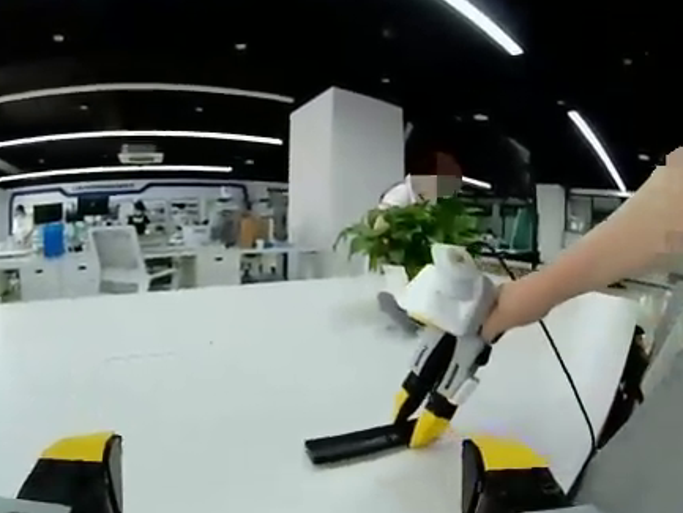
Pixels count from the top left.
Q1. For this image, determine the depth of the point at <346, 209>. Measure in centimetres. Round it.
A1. 330 cm

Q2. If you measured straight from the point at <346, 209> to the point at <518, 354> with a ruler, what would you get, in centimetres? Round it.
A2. 282 cm

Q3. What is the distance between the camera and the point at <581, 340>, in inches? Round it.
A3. 24 in

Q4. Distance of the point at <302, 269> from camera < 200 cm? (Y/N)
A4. N

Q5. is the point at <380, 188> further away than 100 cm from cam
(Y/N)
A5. Y

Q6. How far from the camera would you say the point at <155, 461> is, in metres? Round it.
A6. 0.25 m

